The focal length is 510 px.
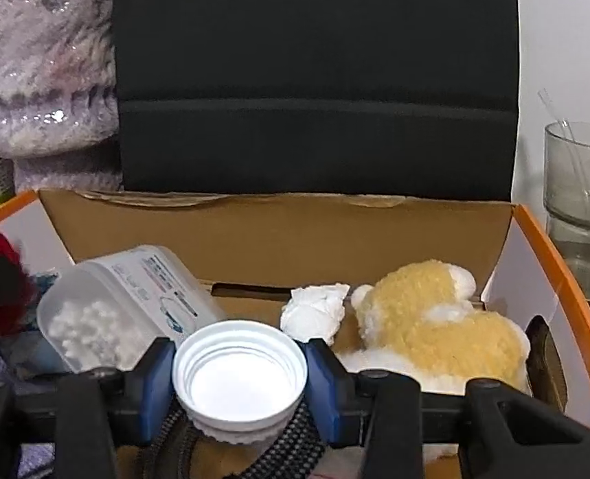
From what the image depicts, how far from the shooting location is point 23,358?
194 millimetres

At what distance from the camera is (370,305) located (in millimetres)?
244

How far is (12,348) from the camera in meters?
0.19

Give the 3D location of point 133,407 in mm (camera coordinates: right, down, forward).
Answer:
(-30, 33, 91)

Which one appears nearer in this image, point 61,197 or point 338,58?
point 338,58

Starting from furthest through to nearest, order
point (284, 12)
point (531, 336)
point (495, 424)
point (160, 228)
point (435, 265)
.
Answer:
point (160, 228), point (284, 12), point (435, 265), point (531, 336), point (495, 424)

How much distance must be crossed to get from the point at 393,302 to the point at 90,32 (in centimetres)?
27.7

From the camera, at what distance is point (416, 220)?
0.30m

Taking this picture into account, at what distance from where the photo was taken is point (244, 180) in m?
0.33

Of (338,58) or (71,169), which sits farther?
(71,169)

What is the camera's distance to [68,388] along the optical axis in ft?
0.28

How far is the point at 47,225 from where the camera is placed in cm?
34.1

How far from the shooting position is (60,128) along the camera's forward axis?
330 mm

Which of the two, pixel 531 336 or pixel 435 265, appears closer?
pixel 531 336

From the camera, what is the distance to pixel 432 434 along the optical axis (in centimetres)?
9.5

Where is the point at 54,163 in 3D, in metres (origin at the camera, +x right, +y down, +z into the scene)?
(-0.181, -0.058, 0.354)

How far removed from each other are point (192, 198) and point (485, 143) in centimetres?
18.4

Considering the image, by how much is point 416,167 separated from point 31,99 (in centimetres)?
26.5

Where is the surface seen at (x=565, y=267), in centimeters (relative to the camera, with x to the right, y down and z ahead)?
(12.4, 1.3, 20.9)

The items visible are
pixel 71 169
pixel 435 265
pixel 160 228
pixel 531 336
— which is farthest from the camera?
pixel 71 169

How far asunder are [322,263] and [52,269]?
19.1 cm

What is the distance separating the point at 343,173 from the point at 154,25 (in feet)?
0.51

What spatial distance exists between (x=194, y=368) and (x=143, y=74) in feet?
0.81
